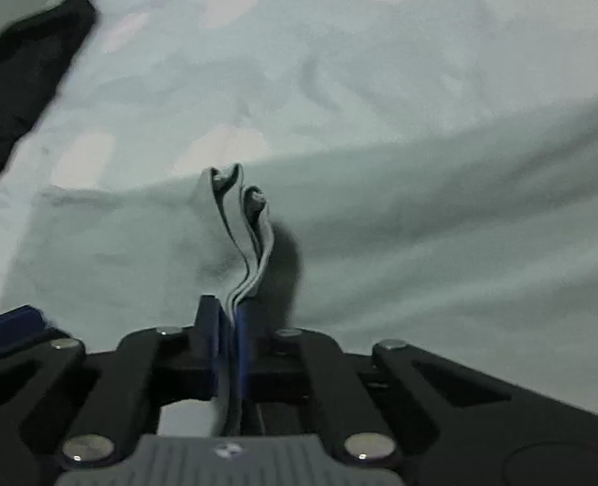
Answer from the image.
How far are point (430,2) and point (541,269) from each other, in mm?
172 mm.
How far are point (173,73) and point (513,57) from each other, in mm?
241 mm.
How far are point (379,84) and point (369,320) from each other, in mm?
121 mm.
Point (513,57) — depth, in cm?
19.4 cm.
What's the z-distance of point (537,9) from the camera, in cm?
19.9 cm.
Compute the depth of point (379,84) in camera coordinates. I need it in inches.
8.9 in.
